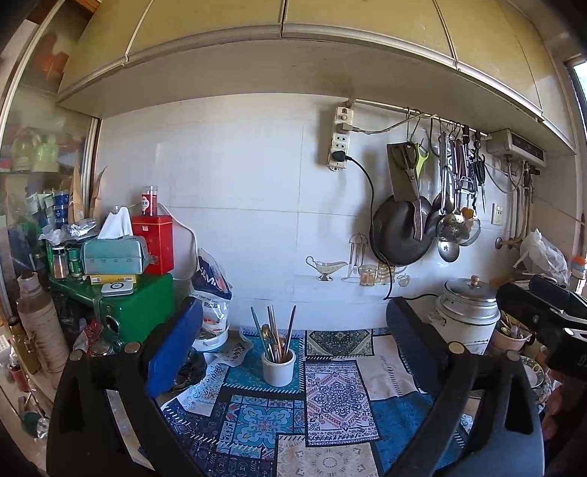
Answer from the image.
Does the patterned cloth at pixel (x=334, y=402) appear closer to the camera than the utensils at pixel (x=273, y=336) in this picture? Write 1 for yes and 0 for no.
1
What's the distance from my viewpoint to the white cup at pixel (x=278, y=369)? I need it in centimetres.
Maybe 54.1 cm.
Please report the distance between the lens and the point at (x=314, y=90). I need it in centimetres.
Roughly 61.3 cm.
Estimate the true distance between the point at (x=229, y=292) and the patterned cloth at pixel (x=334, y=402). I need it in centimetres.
~43.5 cm
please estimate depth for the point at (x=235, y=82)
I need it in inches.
It's about 22.0 in away.
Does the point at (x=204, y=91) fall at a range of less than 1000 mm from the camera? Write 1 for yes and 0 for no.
1
